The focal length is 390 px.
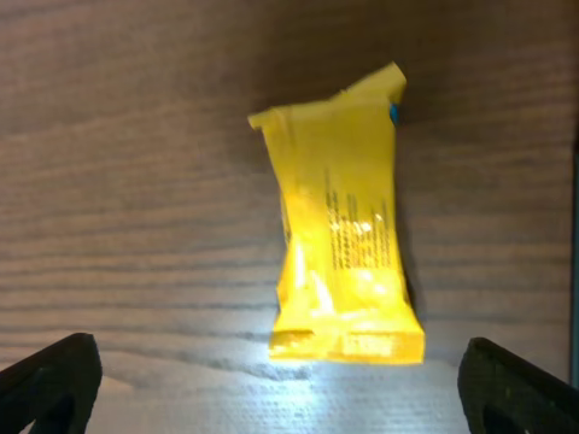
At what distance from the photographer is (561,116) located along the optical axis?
0.160 metres

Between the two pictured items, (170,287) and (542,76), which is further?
(170,287)

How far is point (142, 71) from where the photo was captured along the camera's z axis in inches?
7.21

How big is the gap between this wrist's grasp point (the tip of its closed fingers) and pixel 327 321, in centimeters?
7.0

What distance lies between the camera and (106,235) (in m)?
0.196

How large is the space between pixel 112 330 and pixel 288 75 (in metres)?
0.156

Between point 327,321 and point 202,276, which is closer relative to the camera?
point 327,321

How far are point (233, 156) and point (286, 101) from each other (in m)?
0.034

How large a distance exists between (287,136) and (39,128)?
13.5cm

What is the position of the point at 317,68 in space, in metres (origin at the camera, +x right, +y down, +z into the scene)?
(0.012, -0.065, 0.171)

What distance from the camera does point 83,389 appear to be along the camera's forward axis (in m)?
0.087

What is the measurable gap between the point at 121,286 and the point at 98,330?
29 millimetres

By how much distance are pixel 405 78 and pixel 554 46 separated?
2.26 inches

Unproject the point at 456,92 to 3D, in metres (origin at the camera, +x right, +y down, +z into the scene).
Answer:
(0.069, -0.052, 0.164)

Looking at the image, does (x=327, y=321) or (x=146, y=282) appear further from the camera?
(x=146, y=282)

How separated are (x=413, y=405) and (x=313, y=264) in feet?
0.292

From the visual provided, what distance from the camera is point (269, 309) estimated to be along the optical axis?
0.616ft

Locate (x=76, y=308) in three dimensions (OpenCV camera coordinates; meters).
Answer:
(-0.113, 0.049, 0.204)

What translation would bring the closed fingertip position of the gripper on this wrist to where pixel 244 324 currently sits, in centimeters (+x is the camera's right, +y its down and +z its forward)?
(-1.8, 1.9, 9.6)

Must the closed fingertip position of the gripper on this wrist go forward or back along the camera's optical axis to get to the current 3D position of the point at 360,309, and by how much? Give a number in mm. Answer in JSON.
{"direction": "forward", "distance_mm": 62}

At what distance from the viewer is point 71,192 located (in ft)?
0.644

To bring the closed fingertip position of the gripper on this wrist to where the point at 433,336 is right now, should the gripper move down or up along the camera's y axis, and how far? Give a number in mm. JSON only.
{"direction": "down", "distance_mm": 20}

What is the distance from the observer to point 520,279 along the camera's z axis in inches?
6.67

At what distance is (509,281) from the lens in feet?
0.558

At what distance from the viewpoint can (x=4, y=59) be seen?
19.3 centimetres
